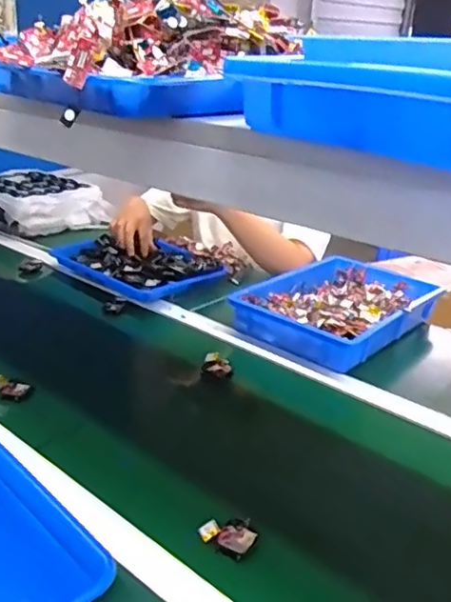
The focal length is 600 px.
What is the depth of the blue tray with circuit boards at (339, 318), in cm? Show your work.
Opposite edges: (228, 301), (442, 290)
True size ≈ 38.1 cm
Size in pixels = √((442 − 228)² + (301 − 290)²) = 214 px
Distance = focal length × true size / size in pixels = 600 × 38.1 / 214 = 106.8 cm
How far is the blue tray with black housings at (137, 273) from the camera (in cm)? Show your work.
Opposite edges: (49, 253), (226, 273)
True size ≈ 37.7 cm
Size in pixels = √((226 − 49)² + (273 − 253)²) = 178 px
Distance = focal length × true size / size in pixels = 600 × 37.7 / 178 = 127.1 cm
